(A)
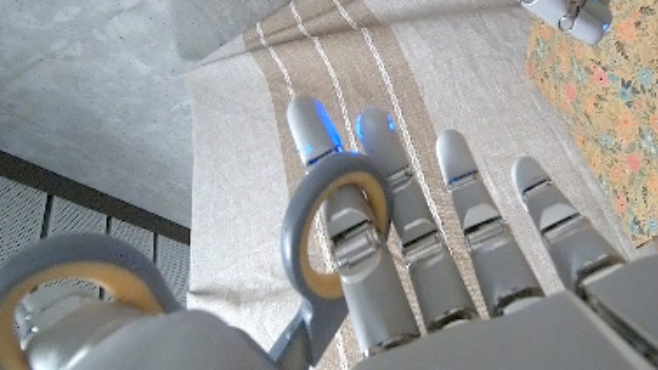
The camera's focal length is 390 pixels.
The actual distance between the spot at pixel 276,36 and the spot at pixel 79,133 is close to 0.754 meters.
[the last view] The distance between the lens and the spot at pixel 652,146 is 0.386 meters.
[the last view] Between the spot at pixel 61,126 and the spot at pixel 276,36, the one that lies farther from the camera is the spot at pixel 61,126.
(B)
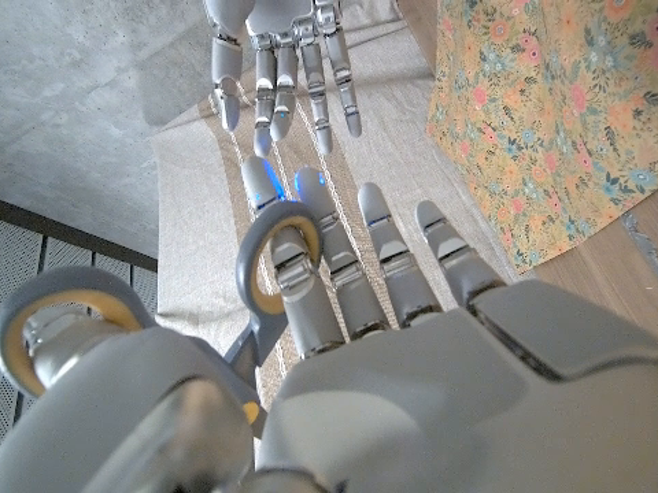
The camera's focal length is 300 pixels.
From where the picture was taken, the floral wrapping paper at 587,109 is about 0.251 meters away.
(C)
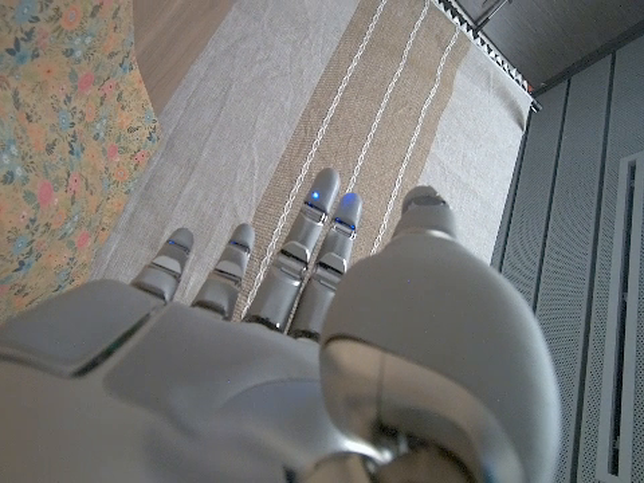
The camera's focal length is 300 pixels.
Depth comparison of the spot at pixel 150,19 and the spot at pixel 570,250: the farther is the spot at pixel 570,250.
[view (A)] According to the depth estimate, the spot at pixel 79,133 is 1.406 meters from the camera.
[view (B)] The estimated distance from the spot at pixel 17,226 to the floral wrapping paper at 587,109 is 1.696 meters.
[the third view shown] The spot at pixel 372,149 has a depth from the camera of 0.707 meters.
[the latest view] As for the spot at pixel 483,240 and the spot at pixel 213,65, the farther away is the spot at pixel 483,240.
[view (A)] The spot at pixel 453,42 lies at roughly 0.770 meters from the camera.
